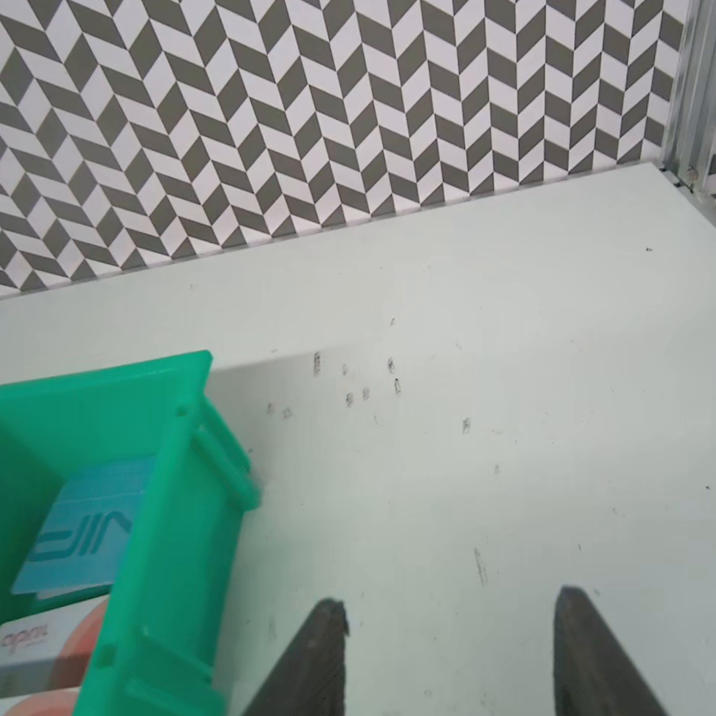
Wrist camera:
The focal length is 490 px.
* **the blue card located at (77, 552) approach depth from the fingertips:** 110 millimeters
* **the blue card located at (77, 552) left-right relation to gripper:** Left
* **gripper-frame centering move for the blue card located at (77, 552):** Left by 169 millimeters, down by 108 millimeters
